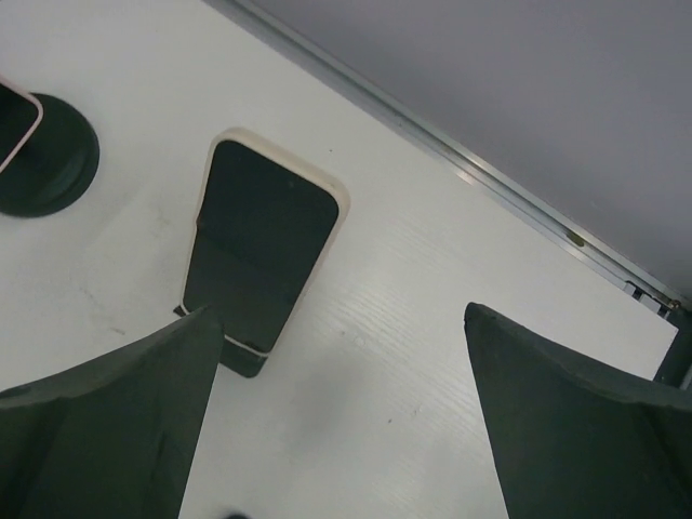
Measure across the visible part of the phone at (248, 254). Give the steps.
Real size: about 7.0 cm
Edges: (197, 227), (305, 284)
Apparent size = sqrt((305 - 197)^2 + (284 - 227)^2) = 122 px
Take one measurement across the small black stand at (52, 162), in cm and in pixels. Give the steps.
Real size: about 10.2 cm
Edges: (29, 216), (75, 109)
Apparent size = sqrt((75 - 29)^2 + (216 - 109)^2) = 116 px
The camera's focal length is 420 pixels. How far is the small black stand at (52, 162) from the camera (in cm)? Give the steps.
Depth = focal length * real size / apparent size = 420 * 10.2 / 116 = 36.9 cm
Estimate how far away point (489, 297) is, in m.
0.38
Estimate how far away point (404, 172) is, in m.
0.40
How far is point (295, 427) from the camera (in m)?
0.35
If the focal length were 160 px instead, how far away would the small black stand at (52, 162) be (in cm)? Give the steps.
Depth = focal length * real size / apparent size = 160 * 10.2 / 116 = 14.1 cm
